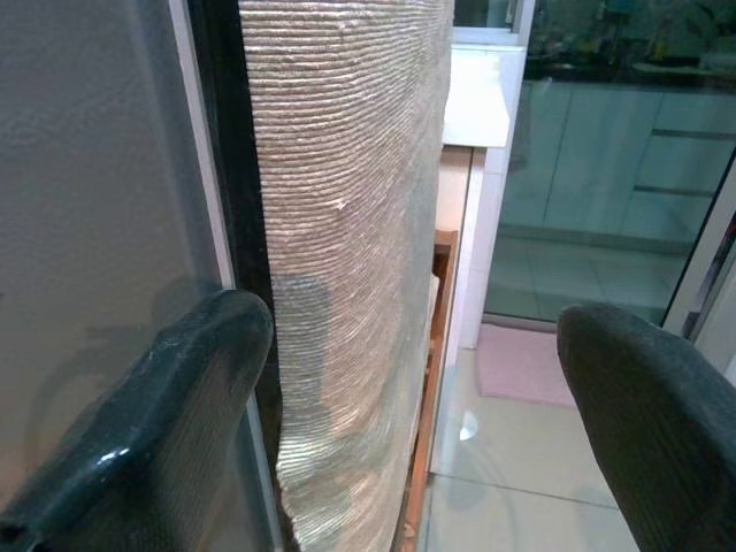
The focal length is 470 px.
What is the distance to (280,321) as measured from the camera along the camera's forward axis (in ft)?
0.465

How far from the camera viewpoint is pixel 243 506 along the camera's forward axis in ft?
0.596

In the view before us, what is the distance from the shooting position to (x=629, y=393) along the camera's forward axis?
7.4 cm

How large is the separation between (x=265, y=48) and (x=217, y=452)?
85 millimetres

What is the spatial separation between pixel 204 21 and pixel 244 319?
2.66 inches

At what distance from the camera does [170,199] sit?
12.5 centimetres

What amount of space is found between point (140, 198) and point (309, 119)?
0.164ft

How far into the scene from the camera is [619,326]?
0.082 meters

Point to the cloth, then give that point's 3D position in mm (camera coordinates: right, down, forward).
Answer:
(346, 230), at (-6, -15, 135)

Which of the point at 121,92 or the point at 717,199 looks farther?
the point at 717,199

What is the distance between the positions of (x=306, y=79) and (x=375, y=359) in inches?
4.32

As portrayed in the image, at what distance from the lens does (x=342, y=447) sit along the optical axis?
7.06 inches

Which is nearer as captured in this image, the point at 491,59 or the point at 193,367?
the point at 193,367

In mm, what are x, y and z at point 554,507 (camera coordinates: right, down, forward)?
(389, 461, 955)

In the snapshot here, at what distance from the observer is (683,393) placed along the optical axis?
0.209 feet

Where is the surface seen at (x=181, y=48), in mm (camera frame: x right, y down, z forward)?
(-43, -54, 107)

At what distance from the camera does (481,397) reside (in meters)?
1.205

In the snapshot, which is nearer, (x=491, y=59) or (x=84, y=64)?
(x=84, y=64)
